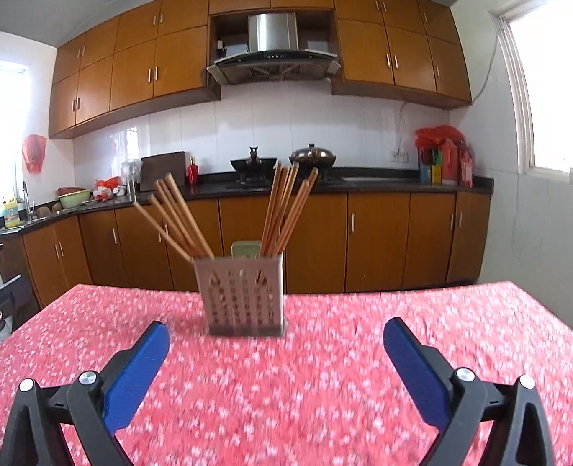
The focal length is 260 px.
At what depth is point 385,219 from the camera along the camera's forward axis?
5.060ft

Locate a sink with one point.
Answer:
[33,218]

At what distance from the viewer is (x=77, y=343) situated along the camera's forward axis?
333mm

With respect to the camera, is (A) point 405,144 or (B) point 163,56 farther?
(A) point 405,144

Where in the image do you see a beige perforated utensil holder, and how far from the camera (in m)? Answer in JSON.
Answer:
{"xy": [242, 296], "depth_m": 0.383}

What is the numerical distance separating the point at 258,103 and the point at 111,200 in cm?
139.5

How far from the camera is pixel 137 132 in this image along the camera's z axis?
1909 millimetres

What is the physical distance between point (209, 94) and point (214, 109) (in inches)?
7.92

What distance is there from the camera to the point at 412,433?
0.649 ft

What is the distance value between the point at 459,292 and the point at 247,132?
1862mm

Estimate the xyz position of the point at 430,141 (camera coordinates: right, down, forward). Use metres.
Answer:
(1.168, -0.758, 1.780)

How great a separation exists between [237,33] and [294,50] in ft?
2.540

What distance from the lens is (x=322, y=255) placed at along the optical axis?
5.251ft

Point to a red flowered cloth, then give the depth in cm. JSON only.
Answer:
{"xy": [299, 394], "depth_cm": 28.1}

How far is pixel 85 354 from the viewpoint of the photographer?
30.9cm

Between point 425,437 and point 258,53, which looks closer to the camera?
point 425,437

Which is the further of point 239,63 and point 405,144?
point 405,144

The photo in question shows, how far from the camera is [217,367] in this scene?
33.1cm

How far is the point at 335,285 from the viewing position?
5.450 ft

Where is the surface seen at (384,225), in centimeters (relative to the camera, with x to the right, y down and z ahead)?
(62.0, -5.0, 155.2)
